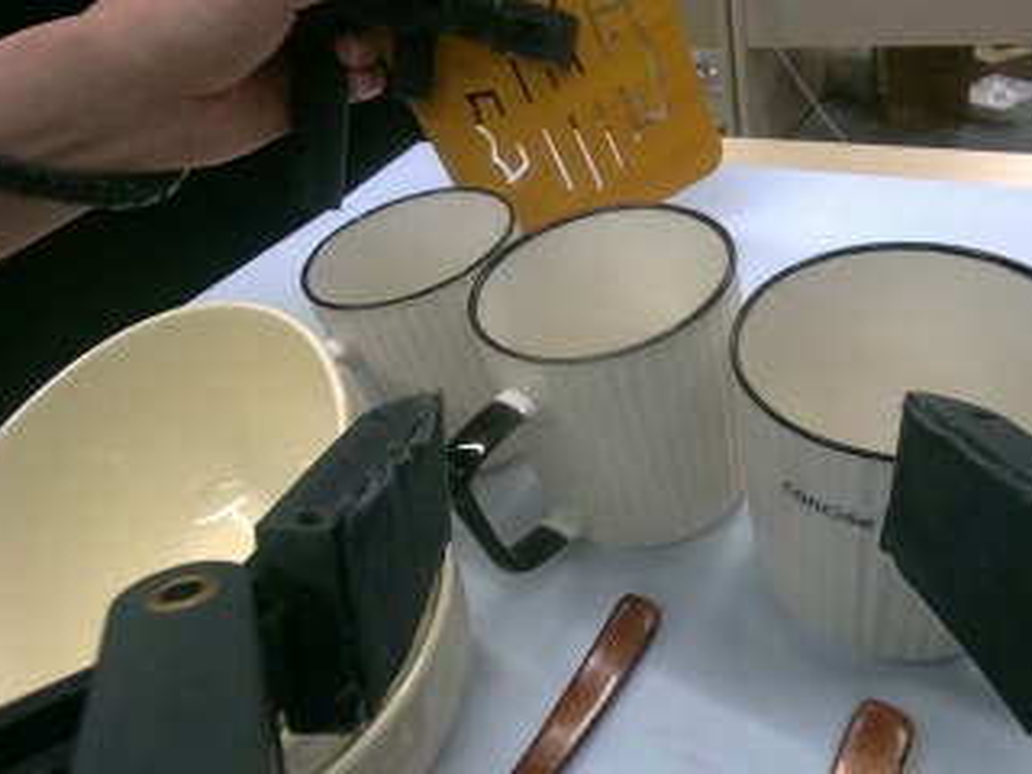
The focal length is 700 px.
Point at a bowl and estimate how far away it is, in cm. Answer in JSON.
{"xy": [124, 478], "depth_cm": 20.4}
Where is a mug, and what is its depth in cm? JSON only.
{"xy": [604, 301], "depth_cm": 26.9}
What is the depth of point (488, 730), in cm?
22.0
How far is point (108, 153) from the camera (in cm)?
24.7
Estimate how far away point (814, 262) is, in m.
0.208
